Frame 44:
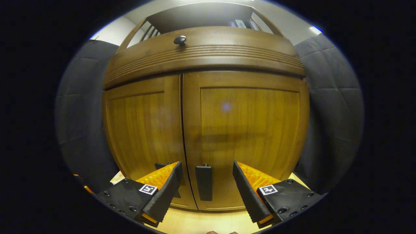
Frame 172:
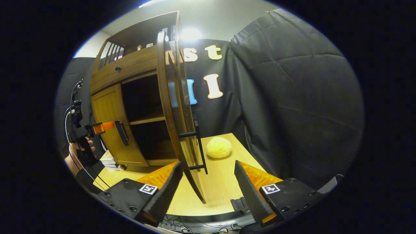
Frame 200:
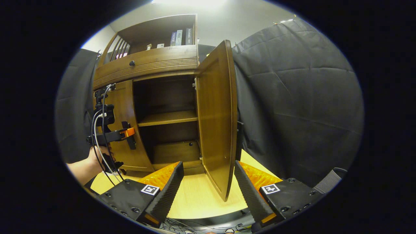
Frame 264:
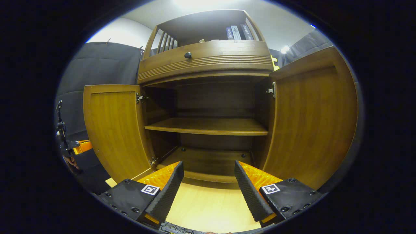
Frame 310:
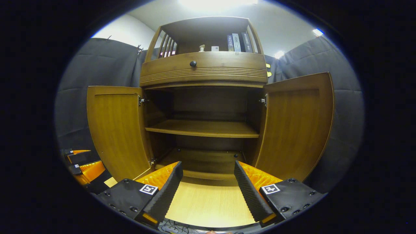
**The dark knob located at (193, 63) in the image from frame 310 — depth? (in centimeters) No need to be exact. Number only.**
34

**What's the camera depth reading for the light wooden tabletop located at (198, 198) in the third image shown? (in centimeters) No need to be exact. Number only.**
36

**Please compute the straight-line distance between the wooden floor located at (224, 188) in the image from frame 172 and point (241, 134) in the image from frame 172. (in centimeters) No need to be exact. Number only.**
97

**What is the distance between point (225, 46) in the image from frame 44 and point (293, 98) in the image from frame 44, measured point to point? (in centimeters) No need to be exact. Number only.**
18

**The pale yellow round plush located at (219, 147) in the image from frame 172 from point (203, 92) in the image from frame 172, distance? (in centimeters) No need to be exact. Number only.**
69

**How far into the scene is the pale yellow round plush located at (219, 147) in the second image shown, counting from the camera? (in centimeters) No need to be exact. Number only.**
62

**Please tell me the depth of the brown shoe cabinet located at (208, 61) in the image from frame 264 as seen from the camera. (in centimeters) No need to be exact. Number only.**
30

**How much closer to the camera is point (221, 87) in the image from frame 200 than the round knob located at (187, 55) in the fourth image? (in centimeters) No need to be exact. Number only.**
12

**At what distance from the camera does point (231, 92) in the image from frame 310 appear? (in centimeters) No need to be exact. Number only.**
69

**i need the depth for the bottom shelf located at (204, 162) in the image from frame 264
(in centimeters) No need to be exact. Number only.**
59

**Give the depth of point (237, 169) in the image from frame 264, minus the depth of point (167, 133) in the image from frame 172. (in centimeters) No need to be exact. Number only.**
-68

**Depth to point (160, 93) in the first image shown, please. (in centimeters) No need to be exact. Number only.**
18

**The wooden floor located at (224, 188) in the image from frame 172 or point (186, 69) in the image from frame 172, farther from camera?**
point (186, 69) in the image from frame 172

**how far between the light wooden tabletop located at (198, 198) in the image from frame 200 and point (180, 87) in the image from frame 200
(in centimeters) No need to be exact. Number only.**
78

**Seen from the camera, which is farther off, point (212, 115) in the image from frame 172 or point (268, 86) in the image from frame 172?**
point (212, 115) in the image from frame 172

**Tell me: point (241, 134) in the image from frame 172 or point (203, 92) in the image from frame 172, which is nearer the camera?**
point (203, 92) in the image from frame 172

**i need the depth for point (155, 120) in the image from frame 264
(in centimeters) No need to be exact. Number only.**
53

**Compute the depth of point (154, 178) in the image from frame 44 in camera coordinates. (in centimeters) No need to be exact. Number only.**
9

